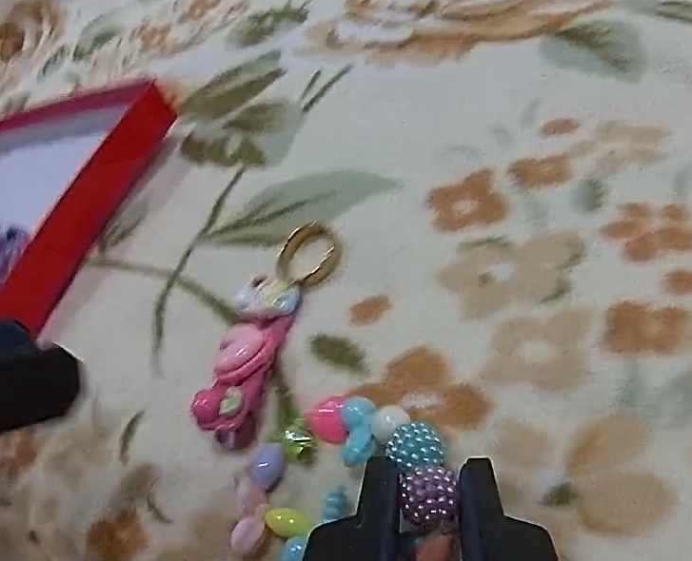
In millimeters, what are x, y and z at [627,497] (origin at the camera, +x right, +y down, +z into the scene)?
(58, 45, 106)

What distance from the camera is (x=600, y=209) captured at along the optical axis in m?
0.159

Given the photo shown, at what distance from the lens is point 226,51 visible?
13.33 inches

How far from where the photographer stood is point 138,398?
182 mm

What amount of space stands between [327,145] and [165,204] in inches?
3.27

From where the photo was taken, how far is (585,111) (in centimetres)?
18.6

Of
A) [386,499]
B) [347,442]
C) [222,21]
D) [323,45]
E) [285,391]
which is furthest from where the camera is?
[222,21]

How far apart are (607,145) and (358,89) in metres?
0.117

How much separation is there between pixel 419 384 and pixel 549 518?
0.051 metres

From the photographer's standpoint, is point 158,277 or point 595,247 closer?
point 595,247

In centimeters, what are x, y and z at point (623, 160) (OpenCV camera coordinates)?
(8.6, -3.9, 16.7)

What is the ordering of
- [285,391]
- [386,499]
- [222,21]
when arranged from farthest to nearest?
[222,21] → [285,391] → [386,499]

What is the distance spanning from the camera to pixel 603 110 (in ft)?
0.601

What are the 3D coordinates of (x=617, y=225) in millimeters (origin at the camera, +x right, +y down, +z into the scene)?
(76, -17, 154)

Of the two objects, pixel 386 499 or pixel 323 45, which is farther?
pixel 323 45

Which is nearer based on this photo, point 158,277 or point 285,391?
point 285,391

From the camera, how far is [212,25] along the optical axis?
1.245ft

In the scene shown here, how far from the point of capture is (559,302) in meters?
0.147

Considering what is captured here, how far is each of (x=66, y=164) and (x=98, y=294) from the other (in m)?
0.132

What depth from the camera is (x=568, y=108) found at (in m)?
0.190

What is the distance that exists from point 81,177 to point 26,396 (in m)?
0.153

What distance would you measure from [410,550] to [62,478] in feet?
0.405

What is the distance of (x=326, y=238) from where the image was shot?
198mm
